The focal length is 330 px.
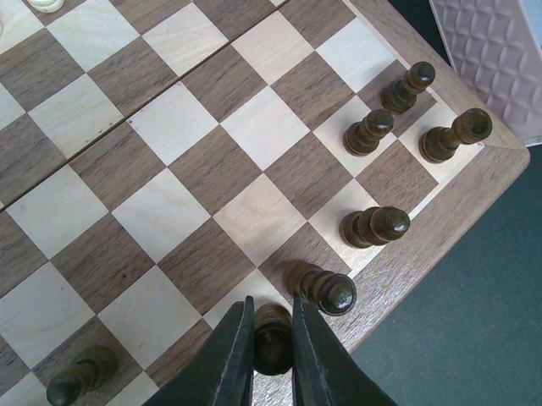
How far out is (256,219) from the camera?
147 millimetres

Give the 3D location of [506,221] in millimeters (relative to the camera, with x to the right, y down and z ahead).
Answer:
(133, 9, 187)

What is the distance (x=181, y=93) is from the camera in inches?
5.99

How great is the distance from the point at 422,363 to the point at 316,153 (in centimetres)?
12.0

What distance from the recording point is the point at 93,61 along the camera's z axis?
15.0 cm

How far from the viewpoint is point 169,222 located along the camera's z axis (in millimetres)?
143

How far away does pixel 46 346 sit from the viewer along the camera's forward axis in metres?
0.13

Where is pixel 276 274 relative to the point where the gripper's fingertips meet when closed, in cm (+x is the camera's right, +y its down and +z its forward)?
(0.1, -0.3, 4.9)

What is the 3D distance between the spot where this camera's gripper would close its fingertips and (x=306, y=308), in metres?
0.01

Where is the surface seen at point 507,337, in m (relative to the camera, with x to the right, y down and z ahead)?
(0.126, 0.071, 0.176)

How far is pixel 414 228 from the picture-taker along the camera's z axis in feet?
0.51

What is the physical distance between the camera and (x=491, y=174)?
6.46 inches

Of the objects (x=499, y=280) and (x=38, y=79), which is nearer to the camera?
(x=38, y=79)

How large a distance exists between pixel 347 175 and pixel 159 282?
0.314 feet

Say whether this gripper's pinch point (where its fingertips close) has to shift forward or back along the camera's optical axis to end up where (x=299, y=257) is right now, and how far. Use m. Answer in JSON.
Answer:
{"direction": "forward", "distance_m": 0.051}

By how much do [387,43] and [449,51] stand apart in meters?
0.06

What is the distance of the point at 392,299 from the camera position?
0.15 meters

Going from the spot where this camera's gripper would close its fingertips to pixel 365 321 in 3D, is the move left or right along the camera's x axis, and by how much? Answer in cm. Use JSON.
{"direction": "right", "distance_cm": 4.0}

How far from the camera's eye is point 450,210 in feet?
0.52

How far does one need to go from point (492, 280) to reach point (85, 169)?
0.21 metres

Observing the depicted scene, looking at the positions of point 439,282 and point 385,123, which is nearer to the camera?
point 385,123

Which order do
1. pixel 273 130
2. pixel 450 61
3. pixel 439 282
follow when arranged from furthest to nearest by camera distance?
pixel 450 61 → pixel 439 282 → pixel 273 130

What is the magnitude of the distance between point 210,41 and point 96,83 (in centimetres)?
5.6

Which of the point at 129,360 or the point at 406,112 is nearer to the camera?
the point at 129,360

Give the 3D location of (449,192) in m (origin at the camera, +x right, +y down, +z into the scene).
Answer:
(0.085, -0.006, 0.160)

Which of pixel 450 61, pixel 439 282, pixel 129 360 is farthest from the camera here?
pixel 450 61

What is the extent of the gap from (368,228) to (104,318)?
0.11m
